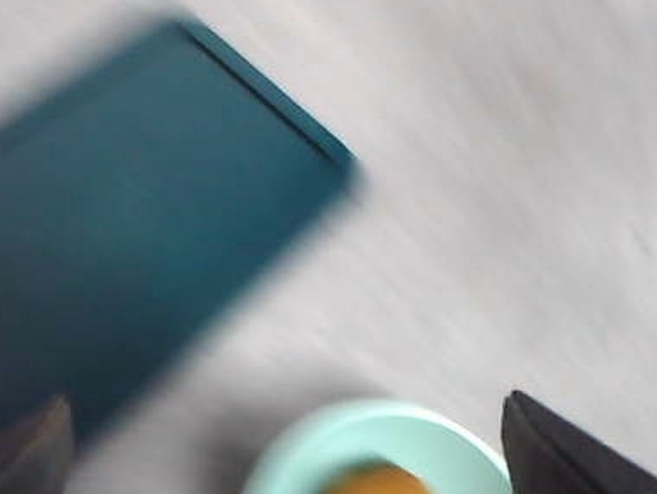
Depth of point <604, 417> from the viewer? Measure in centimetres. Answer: 40.1 cm
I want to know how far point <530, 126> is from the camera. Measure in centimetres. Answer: 47.6 cm
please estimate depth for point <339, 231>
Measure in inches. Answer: 16.4 in
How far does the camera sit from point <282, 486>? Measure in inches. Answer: 13.2 in
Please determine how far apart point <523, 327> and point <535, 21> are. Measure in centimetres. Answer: 21.9 cm
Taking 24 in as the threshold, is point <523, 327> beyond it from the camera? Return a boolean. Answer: False
